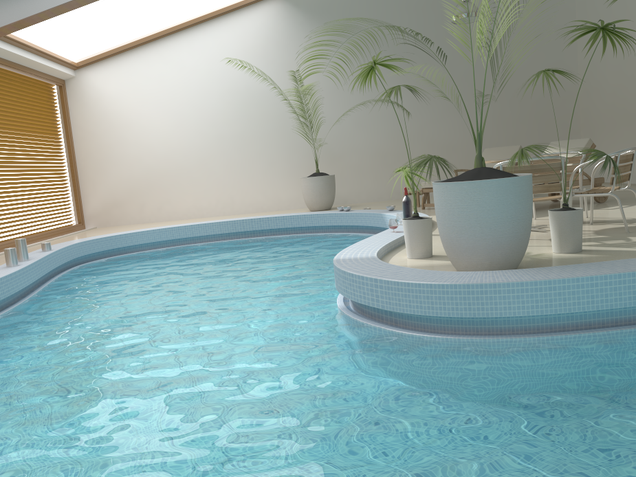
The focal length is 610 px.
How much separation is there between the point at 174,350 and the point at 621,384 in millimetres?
2572

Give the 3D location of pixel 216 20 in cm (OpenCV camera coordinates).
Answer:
(-201, -431, 1204)

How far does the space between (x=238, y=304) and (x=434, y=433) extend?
9.69 feet

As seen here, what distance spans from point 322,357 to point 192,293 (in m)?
2.62

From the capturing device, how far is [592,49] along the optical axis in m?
11.6

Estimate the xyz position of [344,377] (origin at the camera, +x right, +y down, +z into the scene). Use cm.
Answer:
(14, 72, 313)

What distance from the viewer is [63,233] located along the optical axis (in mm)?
11382

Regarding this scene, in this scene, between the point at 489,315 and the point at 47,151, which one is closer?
the point at 489,315

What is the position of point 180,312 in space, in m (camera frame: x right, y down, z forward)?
(-1.14, 0.61, 5.02)

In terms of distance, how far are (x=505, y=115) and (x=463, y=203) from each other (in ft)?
29.9

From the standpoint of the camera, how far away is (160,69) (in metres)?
12.1

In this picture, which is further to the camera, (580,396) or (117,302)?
(117,302)

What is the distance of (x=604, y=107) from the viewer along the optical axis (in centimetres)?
1133

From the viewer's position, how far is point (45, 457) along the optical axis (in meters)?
2.51

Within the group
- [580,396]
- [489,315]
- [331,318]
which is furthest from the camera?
[331,318]

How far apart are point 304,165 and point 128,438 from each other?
10.1 metres

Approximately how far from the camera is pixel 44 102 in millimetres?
11735

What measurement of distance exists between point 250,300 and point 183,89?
809cm

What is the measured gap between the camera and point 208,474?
2.24m

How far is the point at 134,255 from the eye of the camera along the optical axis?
9.32 metres

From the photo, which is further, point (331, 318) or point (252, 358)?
point (331, 318)

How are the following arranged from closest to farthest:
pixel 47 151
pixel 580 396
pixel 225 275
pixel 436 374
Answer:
1. pixel 580 396
2. pixel 436 374
3. pixel 225 275
4. pixel 47 151

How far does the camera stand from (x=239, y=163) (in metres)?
12.4
